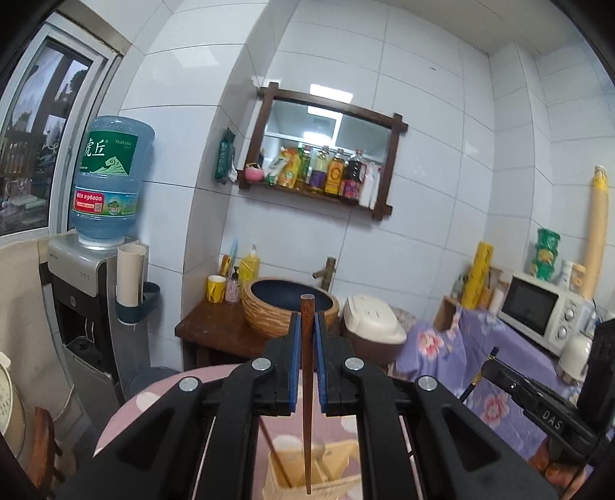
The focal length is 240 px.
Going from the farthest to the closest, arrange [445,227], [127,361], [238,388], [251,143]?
[445,227] > [251,143] > [127,361] > [238,388]

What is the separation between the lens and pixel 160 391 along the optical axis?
1.368 feet

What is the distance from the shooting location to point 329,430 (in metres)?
0.451

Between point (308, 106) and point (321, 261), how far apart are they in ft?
2.607

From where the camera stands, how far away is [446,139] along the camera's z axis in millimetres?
1047

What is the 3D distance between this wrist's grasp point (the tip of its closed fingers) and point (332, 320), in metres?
0.731

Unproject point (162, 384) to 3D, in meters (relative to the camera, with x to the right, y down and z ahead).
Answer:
(-0.359, 0.312, 0.439)

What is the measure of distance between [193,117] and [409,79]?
46.28 inches

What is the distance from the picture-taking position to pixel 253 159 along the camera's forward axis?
1028 millimetres

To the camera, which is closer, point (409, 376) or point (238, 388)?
point (238, 388)

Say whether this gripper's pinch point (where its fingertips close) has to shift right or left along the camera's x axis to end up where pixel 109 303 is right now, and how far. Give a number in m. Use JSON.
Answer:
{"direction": "left", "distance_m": 0.591}

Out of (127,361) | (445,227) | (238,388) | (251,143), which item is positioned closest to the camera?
(238,388)

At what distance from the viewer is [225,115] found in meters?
0.718

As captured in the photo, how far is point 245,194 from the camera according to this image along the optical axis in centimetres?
108.4

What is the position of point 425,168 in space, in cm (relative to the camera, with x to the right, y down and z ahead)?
(62.6, -47.9, 108.1)

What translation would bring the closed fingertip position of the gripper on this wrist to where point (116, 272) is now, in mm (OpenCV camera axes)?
(-565, 7, 393)

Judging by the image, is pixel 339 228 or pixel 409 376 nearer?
pixel 409 376

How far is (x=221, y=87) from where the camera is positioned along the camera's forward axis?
61.7cm

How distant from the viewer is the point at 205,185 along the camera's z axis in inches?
29.81

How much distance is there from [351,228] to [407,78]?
974mm

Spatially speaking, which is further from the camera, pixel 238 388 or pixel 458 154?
pixel 458 154

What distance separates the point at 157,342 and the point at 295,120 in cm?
120.1

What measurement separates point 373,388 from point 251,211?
43.59 inches

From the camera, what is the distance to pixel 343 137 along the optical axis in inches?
41.34

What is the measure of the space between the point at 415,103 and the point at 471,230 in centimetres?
80.8

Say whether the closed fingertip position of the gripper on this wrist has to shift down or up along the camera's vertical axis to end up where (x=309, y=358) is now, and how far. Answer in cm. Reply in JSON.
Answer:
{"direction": "down", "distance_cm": 2.1}

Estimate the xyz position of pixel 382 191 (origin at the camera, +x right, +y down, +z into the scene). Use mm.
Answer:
(358, -321, 1065)
